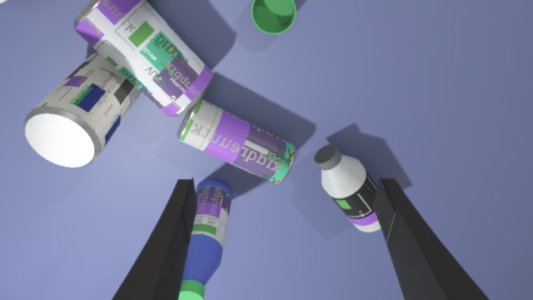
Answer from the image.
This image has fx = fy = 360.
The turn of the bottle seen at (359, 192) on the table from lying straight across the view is 54 degrees.
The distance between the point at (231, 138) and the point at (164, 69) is 4.1 in.
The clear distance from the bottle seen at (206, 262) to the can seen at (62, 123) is 5.6 in.
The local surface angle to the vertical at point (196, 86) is 43 degrees.
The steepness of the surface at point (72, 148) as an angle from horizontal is 0 degrees.
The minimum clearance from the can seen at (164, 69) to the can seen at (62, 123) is 0.4 in.
